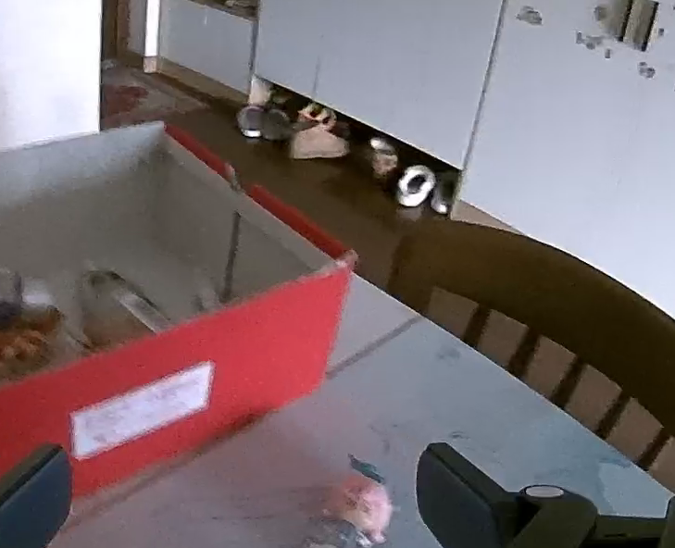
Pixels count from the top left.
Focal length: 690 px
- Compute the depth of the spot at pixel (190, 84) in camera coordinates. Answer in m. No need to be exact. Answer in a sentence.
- Measured from the camera, the spot at pixel (190, 84) is 2.92 m away.
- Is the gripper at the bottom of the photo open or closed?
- It is open.
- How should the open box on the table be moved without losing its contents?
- It should be kept level and supported from beneath so that the items inside do not spill out.
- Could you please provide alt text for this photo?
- A gripper is positioned above a table holding an open red box and a small pink object, with a chair and a row of shoes beneath cabinets beyond.
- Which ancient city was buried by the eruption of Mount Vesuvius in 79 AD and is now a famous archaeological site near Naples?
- The city was Pompeii.
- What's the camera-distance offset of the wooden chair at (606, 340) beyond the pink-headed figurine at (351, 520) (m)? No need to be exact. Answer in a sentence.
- Compared with the pink-headed figurine at (351, 520), the wooden chair at (606, 340) is farther from the lens by 0.24 m.
